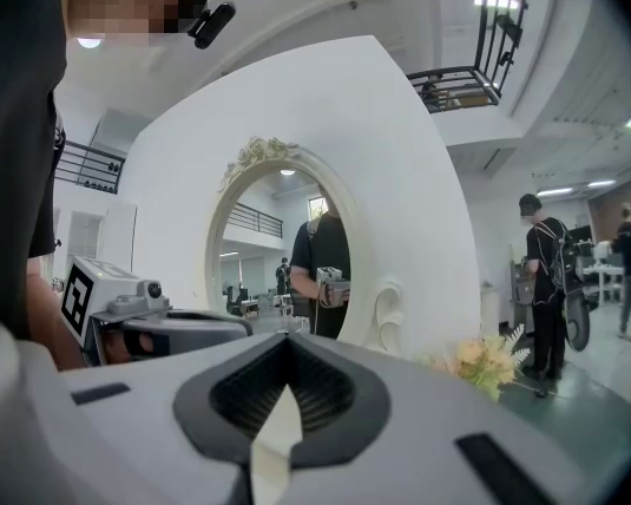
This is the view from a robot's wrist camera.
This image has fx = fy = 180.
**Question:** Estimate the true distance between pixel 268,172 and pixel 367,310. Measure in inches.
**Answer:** 17.7 inches

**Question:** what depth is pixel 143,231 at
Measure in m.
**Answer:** 0.919 metres

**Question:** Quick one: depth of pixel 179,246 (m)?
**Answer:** 0.636 metres

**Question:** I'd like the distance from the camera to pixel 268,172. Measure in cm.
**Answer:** 48.7 centimetres

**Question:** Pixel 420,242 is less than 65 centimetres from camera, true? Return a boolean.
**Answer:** True

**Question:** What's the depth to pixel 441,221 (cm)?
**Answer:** 32.0 centimetres

